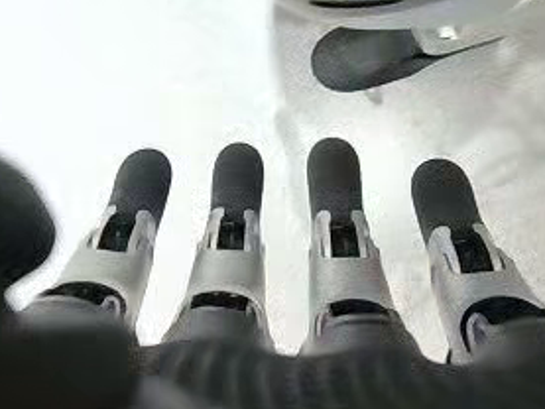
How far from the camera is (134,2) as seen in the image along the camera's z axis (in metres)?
0.563

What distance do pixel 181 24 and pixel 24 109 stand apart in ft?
0.618

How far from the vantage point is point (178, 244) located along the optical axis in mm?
595

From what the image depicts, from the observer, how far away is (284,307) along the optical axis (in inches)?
23.14

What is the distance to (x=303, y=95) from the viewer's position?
1.832ft

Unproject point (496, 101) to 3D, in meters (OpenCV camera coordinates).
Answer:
(0.198, -0.093, 0.531)

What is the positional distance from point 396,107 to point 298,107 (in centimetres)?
9.1

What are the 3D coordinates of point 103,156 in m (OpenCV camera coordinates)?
(-0.175, -0.050, 0.588)

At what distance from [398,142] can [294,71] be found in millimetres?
119

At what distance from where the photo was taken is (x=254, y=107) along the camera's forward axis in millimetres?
567

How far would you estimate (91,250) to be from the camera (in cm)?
11.1

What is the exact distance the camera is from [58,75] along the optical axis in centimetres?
58.1

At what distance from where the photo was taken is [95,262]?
0.107 metres

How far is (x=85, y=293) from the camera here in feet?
0.326

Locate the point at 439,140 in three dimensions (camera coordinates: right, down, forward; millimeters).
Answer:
(151, -59, 543)
